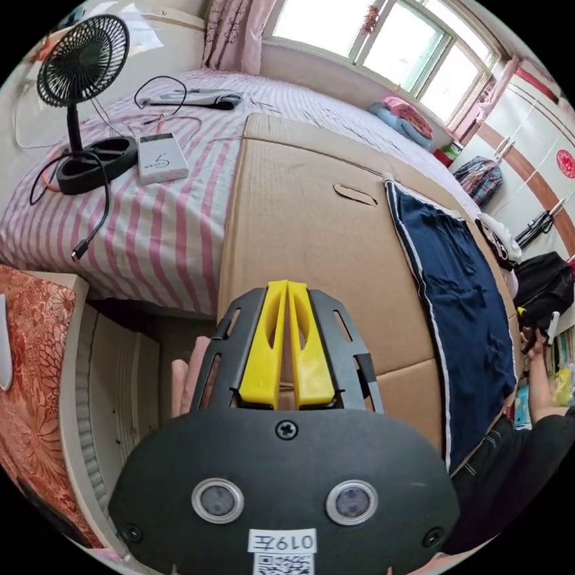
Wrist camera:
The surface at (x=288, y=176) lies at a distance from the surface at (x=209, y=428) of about 401 mm.
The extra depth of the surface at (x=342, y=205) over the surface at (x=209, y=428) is 303 mm.
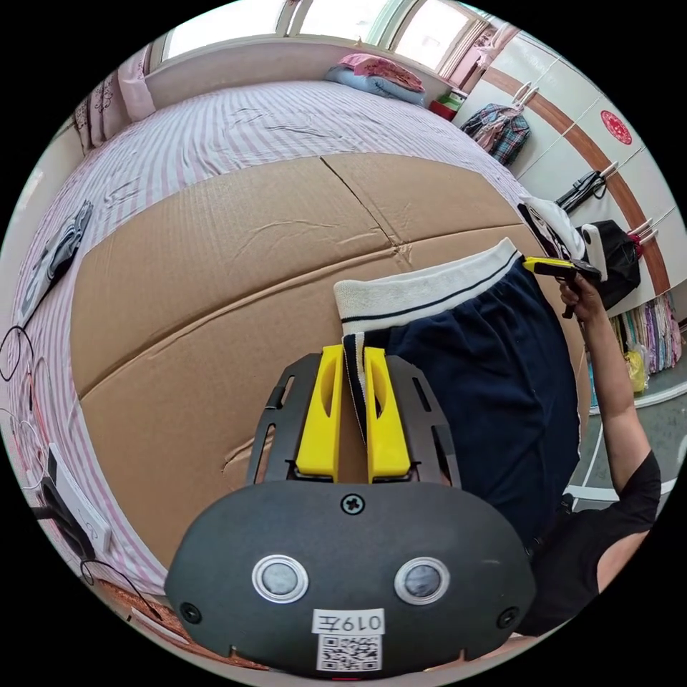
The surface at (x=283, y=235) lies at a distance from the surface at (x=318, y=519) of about 282 mm.
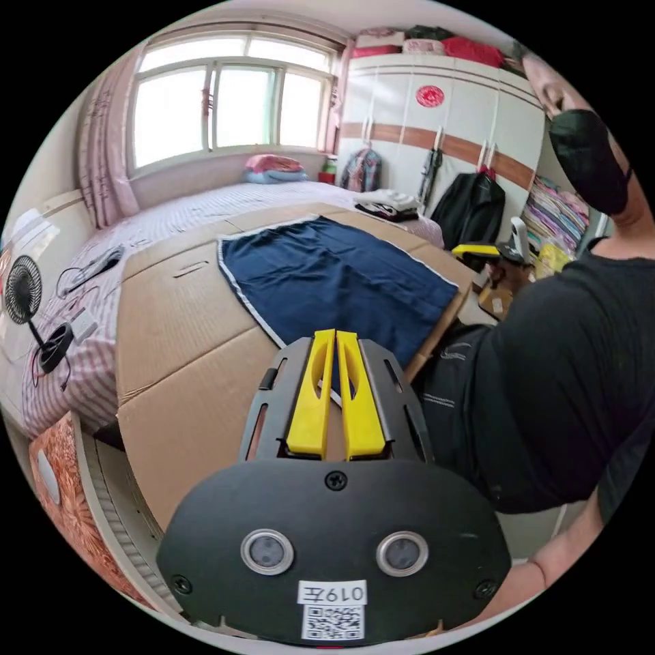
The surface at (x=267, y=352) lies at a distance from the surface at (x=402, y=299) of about 350 mm.
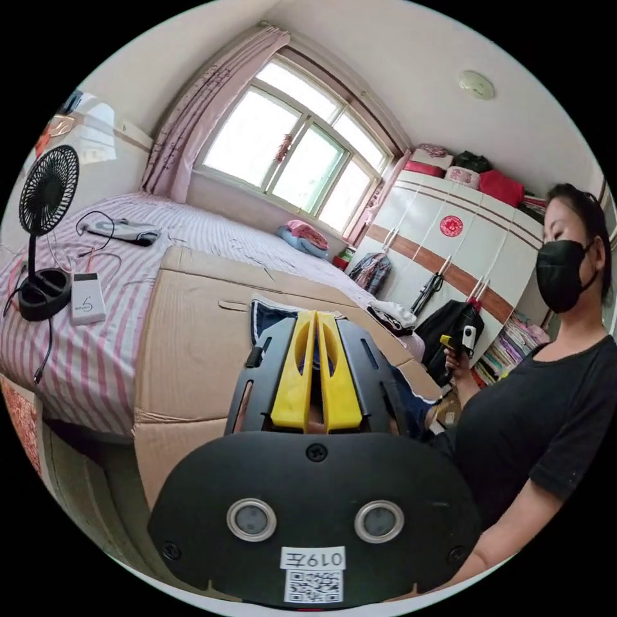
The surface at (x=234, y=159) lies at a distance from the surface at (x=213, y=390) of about 2794 mm.
